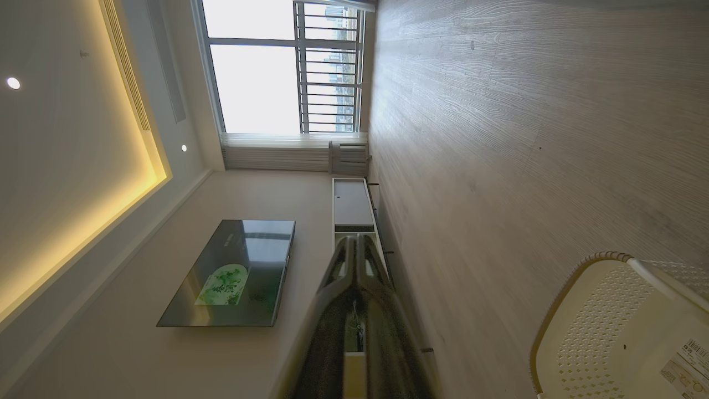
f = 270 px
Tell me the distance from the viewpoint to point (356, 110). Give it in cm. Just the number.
387
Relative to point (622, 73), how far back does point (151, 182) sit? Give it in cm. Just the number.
259
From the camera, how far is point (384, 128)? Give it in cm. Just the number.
264
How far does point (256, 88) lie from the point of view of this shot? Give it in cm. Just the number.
401
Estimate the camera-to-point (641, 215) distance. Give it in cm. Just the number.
42
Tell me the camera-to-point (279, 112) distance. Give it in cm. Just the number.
413
